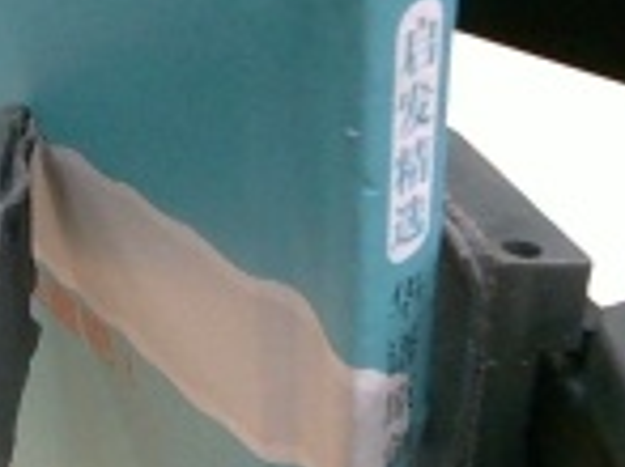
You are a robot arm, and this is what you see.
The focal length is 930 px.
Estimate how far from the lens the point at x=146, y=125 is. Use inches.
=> About 3.3 inches from the camera.
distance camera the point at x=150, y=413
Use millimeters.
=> The camera is 107 millimeters from the point at x=150, y=413.
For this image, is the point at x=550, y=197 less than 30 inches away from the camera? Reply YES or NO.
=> YES.
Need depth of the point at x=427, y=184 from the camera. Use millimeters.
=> Maybe 77 millimeters.
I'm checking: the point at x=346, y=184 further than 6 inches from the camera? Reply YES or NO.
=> NO.
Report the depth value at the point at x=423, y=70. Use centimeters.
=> Roughly 7.1 centimeters.
